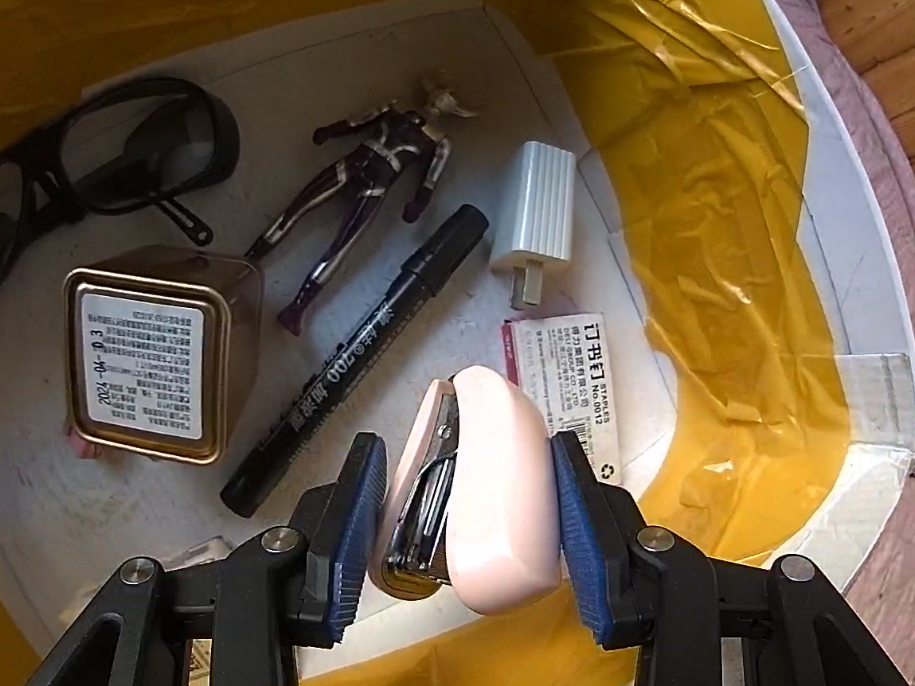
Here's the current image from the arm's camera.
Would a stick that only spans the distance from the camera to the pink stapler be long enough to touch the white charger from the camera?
No.
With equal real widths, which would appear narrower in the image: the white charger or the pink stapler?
The white charger.
